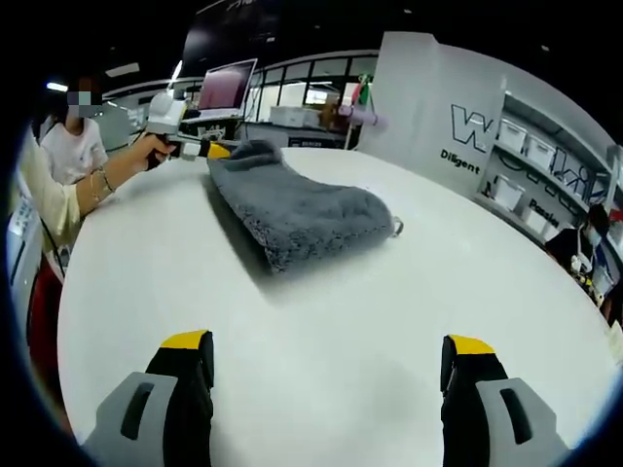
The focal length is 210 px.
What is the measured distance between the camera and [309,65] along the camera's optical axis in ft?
10.578

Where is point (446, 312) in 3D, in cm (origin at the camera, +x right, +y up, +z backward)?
(12.9, -7.4, -17.8)

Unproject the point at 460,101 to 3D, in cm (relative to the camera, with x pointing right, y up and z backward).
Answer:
(164.1, 167.9, -159.8)

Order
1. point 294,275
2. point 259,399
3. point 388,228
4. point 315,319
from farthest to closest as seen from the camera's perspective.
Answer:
point 388,228 > point 294,275 > point 315,319 > point 259,399

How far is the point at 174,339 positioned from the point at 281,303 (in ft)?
0.310

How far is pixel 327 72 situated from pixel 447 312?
14.747ft

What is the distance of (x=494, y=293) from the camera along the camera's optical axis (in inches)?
8.53

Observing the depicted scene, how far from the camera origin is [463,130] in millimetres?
1744

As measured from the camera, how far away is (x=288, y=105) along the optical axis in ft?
13.106

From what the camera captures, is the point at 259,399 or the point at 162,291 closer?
the point at 259,399

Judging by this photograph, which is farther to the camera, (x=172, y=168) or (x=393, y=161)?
(x=393, y=161)

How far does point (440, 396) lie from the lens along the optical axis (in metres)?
0.102

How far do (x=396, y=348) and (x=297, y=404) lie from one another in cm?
8.7

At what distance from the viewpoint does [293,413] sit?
8.9 centimetres

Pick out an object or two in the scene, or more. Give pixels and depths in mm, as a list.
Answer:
- white table [340,360]: 127 mm

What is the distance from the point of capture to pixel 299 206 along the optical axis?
0.748 ft

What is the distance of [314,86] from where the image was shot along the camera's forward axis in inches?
132.54

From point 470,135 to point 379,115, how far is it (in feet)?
3.928
